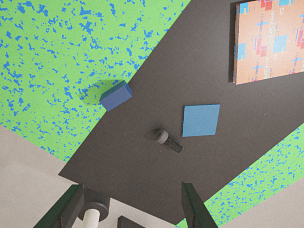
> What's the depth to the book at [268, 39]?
346 millimeters
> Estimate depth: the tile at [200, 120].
424 millimeters
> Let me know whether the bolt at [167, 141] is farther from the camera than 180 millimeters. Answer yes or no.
yes
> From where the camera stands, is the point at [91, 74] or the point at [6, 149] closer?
the point at [91, 74]
